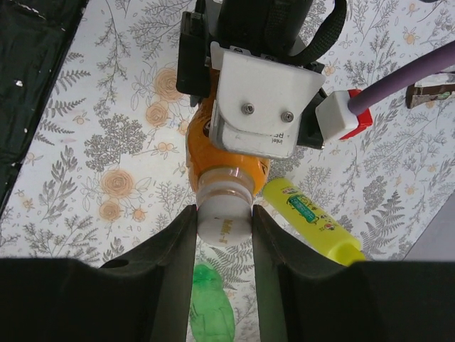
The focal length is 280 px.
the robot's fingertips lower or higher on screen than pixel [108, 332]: higher
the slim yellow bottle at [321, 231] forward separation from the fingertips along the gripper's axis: 7.0 cm
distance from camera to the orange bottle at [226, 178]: 14.9 cm
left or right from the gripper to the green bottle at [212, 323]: left
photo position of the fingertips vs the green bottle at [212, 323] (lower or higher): higher
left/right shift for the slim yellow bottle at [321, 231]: right: 10.6 cm
